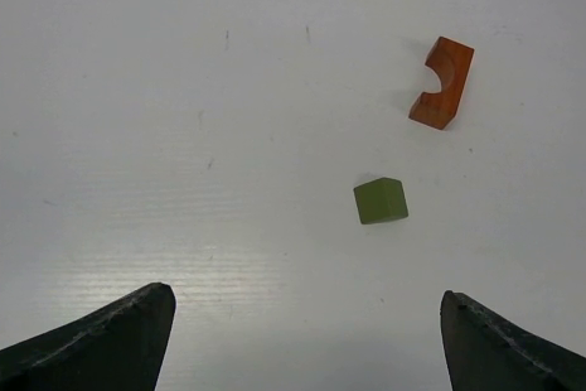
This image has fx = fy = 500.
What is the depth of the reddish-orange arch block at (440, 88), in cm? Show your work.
Real size ≈ 6.6 cm
Endpoints: (429, 125), (455, 42)
Apparent size = √((455 - 429)² + (125 - 42)²) = 87 px
Distance = focal length × real size / apparent size = 500 × 6.6 / 87 = 37.9 cm
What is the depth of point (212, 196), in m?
0.365
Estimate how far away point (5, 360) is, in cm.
8.8
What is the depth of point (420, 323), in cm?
37.1
